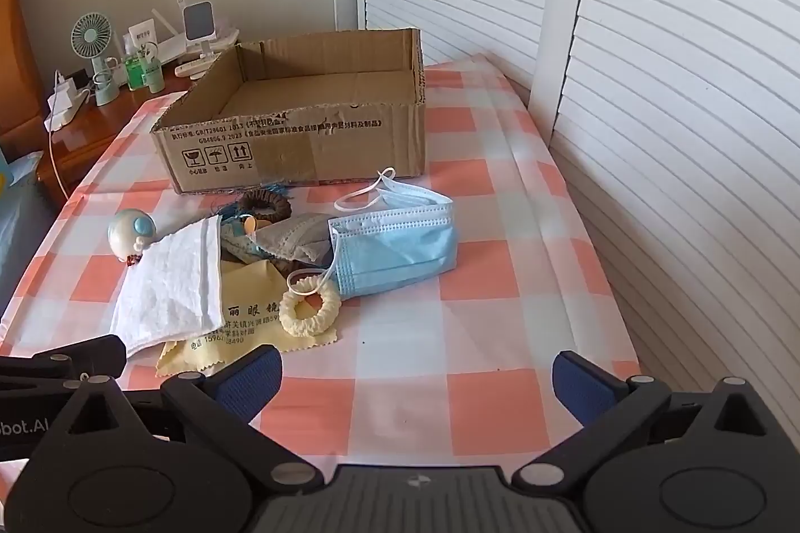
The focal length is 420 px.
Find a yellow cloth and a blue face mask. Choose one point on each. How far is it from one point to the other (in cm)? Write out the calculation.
Yellow cloth: at (255, 288), depth ≈ 28.1 cm
Blue face mask: at (405, 242), depth ≈ 28.7 cm
Offset in the image plane ≈ 11.1 cm
Depth offset = 28.7 - 28.1 = 0.6 cm
Straight-line distance = √(offset in the image plane² + depth offset²) = √(11.1² + 0.6²) = 11.1 cm
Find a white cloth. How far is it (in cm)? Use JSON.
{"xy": [170, 296], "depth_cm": 26.0}
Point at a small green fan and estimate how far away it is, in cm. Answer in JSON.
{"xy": [91, 33], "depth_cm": 59.5}
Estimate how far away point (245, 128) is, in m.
0.328
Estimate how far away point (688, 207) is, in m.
0.345
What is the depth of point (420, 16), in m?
0.749
